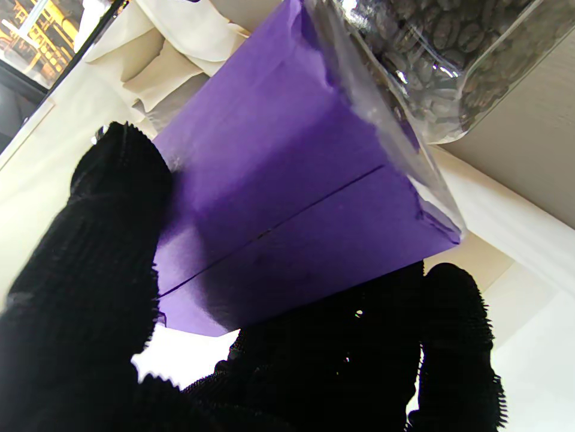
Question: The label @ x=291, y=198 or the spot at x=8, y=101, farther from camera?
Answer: the spot at x=8, y=101

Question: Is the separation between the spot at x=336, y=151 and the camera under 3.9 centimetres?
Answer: no

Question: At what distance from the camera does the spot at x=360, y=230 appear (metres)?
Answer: 0.087 metres

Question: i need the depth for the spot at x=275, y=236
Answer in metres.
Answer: 0.088 metres

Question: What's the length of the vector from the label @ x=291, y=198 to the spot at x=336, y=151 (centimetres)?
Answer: 1.6 centimetres

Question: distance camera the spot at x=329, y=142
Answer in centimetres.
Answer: 6.9 centimetres

